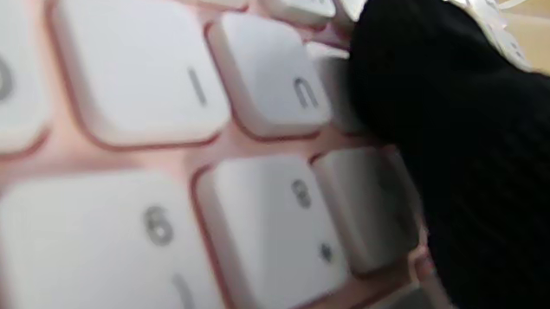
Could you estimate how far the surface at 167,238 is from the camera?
It's roughly 2.3 in from the lens.
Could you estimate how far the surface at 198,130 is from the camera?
It's roughly 2.7 in from the lens.
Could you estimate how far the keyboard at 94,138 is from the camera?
It's roughly 2.3 in from the lens.
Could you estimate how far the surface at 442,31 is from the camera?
It's roughly 3.3 in from the lens.
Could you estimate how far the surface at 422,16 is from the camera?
It's roughly 3.4 in from the lens.
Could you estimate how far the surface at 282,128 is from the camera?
It's roughly 3.1 in from the lens.
